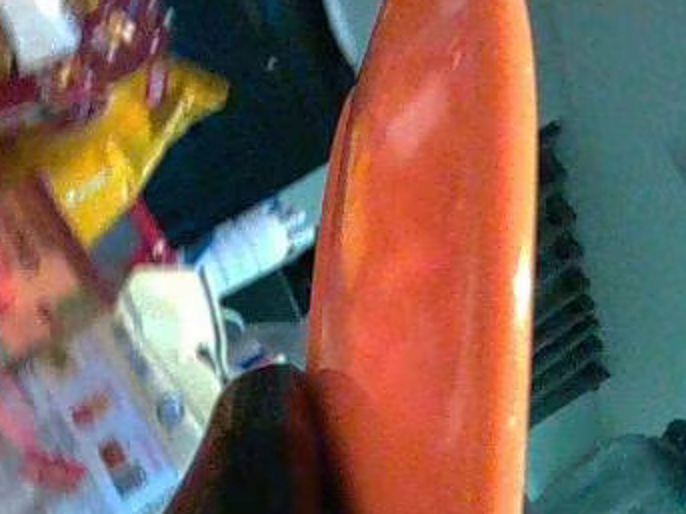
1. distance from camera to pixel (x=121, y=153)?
Roughly 490 mm.
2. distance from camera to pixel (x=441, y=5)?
Roughly 76 mm.
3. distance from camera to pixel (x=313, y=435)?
Roughly 76 mm.
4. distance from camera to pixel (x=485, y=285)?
Roughly 57 mm.
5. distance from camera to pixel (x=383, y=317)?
Roughly 68 mm.
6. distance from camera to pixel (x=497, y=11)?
Roughly 68 mm.
